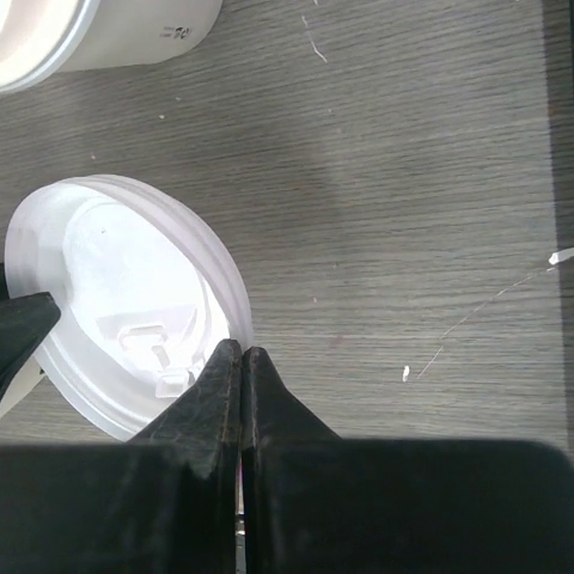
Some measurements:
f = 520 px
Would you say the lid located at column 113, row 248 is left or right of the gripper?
left
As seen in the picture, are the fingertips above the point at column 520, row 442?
yes
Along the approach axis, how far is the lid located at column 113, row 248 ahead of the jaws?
0.034m
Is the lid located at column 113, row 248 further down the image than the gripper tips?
no
